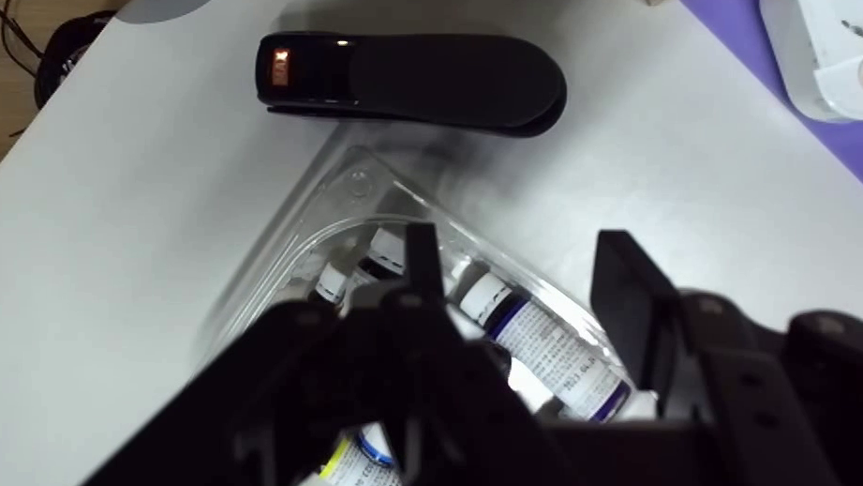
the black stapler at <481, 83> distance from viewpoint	27.0 cm
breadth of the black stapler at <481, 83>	3.5 cm
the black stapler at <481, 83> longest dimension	12.8 cm
